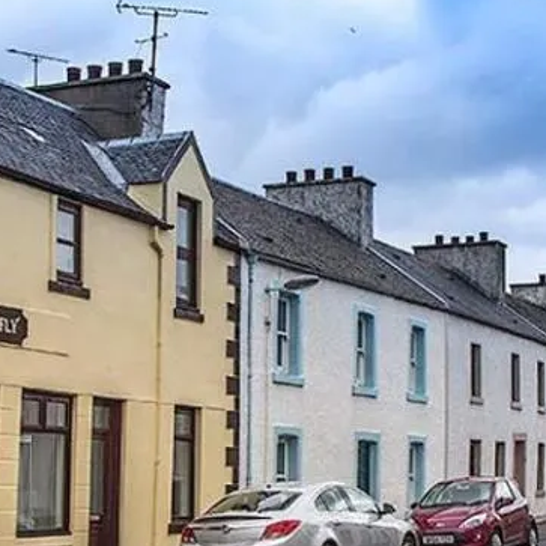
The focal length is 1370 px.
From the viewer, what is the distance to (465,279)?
42.4 m

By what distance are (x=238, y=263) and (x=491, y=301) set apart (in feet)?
61.4

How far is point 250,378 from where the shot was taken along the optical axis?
80.9 ft

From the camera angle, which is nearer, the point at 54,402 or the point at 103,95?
the point at 54,402

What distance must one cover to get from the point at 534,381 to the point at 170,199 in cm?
2134

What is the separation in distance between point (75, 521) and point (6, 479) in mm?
1880

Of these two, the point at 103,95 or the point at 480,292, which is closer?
the point at 103,95

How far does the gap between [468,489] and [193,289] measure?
6484mm

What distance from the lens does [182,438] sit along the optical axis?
23.0 metres

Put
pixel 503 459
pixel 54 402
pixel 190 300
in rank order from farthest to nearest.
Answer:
pixel 503 459 → pixel 190 300 → pixel 54 402

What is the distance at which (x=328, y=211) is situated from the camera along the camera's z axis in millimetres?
34072

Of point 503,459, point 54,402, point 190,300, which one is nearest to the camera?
point 54,402

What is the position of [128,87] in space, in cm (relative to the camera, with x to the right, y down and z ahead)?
(-268, -343, 2556)

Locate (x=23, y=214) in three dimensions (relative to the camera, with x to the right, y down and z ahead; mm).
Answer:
(-3514, -826, 19292)

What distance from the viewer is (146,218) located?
21.9m

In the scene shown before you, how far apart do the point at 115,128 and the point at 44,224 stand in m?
5.82

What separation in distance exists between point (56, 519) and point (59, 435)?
4.02ft

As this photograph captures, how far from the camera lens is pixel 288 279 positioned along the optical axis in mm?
26193

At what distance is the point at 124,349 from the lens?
21277mm

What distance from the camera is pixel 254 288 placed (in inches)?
984

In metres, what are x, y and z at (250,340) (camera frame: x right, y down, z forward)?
(-0.41, 1.22, 24.78)

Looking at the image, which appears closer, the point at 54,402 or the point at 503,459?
the point at 54,402

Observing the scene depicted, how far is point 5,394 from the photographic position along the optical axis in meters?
18.6
